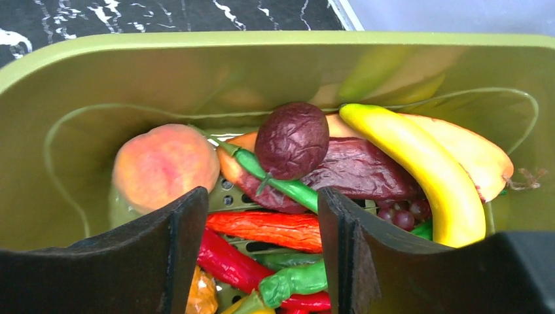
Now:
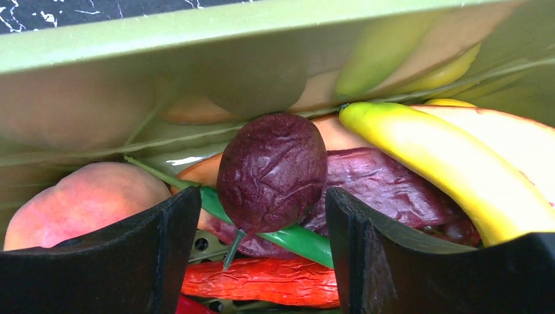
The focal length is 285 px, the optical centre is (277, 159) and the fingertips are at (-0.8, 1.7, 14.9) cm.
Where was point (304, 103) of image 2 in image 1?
[317, 101]
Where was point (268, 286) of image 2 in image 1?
[276, 230]
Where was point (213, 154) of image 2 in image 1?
[245, 133]
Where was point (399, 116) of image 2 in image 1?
[380, 113]
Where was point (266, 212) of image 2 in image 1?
[289, 159]
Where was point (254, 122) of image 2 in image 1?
[284, 106]
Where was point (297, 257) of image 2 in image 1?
[300, 210]
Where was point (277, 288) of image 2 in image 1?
[283, 232]
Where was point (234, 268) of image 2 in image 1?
[253, 216]
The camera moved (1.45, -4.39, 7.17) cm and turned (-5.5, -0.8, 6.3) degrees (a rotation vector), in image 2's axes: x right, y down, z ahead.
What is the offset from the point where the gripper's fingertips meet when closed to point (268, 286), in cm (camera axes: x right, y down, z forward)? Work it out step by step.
In image 1: (276, 230)
Lens distortion: small
Corrected for the turn = (276, 230) rotated by (5.5, 0.8, -6.3) degrees = (286, 201)
Parallax in y = 201 - 286 = -85 px
Pixels from centre = 201 - 159 = 42 px
Depth = (focal length · move down - pixels from centre · move ahead) / parallax = (285 · (-4.39) - 42 · 7.17) / (-85) = (-1251.15 - 301.14) / (-85) = -1552.29 / (-85) = 18.3 cm
Right of the camera = (x - centre x) · depth / focal length = (268 - 277) · 18.3 / 285 = -0.6 cm
Down from the camera = (y - centre y) · depth / focal length = (286 - 159) · 18.3 / 285 = 8.2 cm
Offset = (right, down, depth) - fingertips = (-0.6, 8.2, 18.3) - (-0.8, 1.7, 14.9) = (0.2, 6.5, 3.4) cm
Between the fingers? no
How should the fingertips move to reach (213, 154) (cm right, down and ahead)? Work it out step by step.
In image 1: (245, 133)
Lens distortion: small
Corrected for the turn = (245, 133) rotated by (5.5, 0.8, -6.3) degrees = (244, 109)
Parallax in y = 109 - 154 = -45 px
Pixels from centre = 109 - 159 = -50 px
Depth = (focal length · move down - pixels from centre · move ahead) / parallax = (285 · (-4.39) - (-50) · 7.17) / (-45) = (-1251.15 - (-358.5)) / (-45) = -892.65 / (-45) = 19.8 cm
Right of the camera = (x - centre x) · depth / focal length = (213 - 277) · 19.8 / 285 = -4.4 cm
Down from the camera = (y - centre y) · depth / focal length = (154 - 159) · 19.8 / 285 = -0.3 cm
Offset = (right, down, depth) - fingertips = (-4.4, -0.3, 19.8) - (-0.8, 1.7, 14.9) = (-3.6, -2.0, 4.9) cm
Between the fingers? no
